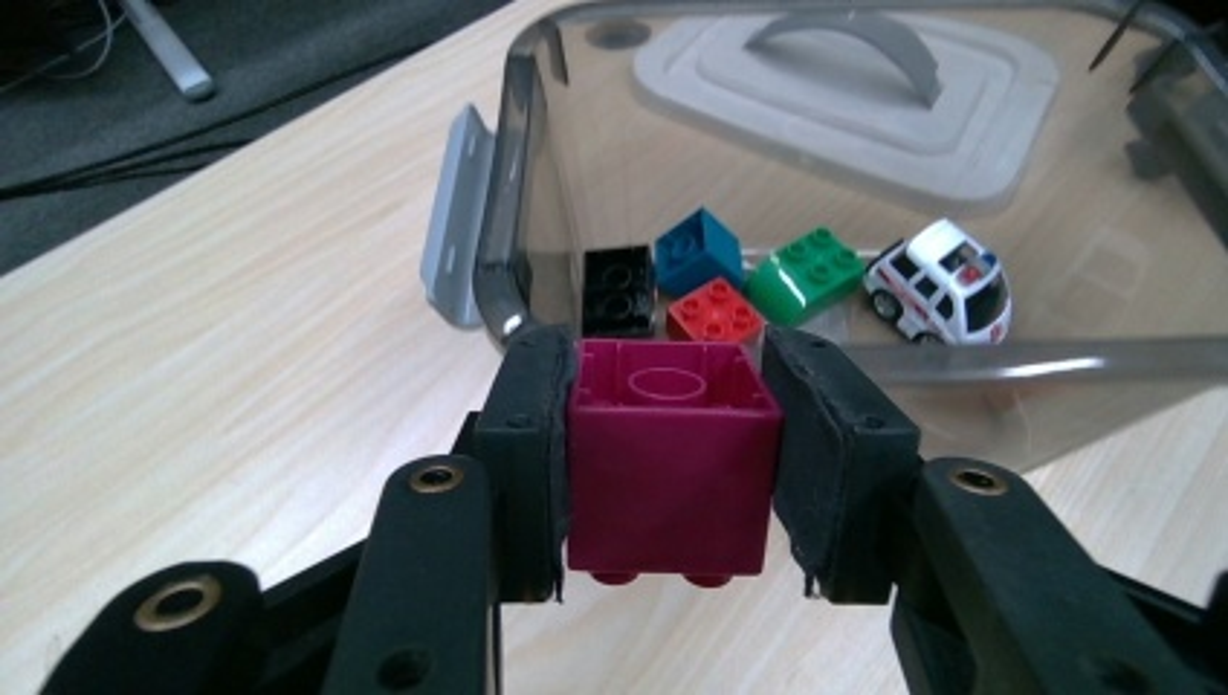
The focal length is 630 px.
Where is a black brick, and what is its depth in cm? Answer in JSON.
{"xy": [621, 288], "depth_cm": 29.9}
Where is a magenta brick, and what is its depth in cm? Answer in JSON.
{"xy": [667, 464], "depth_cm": 9.2}
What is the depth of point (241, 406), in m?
0.296
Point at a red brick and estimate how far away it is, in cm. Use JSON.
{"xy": [713, 311], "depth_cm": 28.7}
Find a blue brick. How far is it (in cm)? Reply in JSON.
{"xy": [699, 250], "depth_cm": 30.2}
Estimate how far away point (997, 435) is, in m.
0.215
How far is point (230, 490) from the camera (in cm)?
27.4
